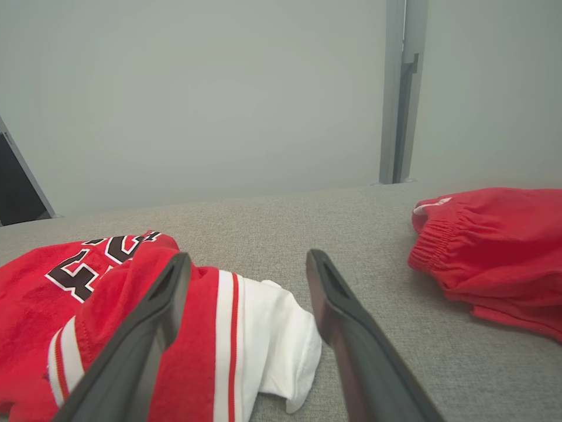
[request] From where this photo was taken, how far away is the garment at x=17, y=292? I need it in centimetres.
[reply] 23.0 cm
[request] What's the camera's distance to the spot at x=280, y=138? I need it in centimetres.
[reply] 69.5 cm
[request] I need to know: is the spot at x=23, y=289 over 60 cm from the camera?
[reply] no
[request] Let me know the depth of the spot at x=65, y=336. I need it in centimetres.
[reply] 13.1 cm
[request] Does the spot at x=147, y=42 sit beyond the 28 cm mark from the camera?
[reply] yes
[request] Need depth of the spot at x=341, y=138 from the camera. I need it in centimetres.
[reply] 69.4 cm
